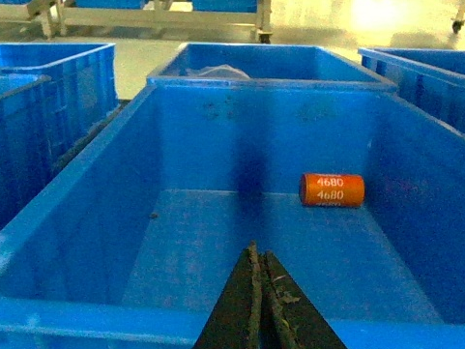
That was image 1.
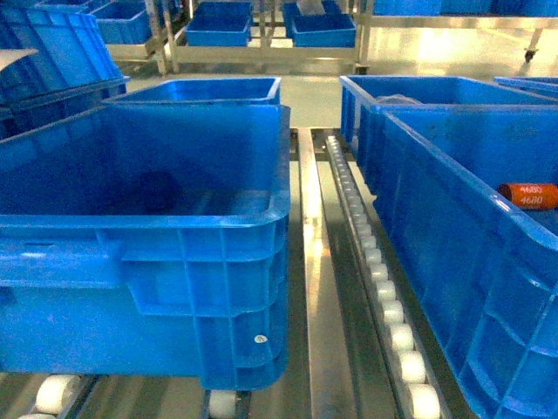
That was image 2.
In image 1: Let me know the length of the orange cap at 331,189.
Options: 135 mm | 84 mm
84 mm
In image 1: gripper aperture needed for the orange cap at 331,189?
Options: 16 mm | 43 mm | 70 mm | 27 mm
43 mm
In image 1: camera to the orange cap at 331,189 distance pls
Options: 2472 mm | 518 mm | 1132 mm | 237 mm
518 mm
